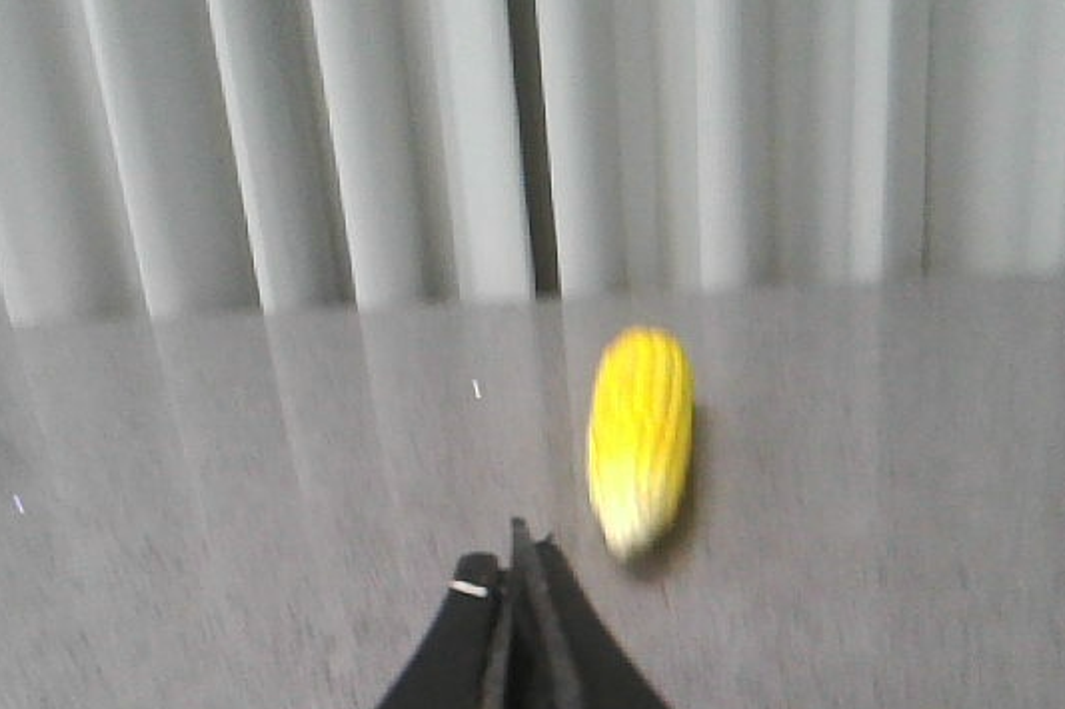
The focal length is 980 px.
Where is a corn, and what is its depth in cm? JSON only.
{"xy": [644, 394], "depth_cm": 46.8}
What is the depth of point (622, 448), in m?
0.427
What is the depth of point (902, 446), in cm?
49.0
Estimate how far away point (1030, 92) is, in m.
0.710
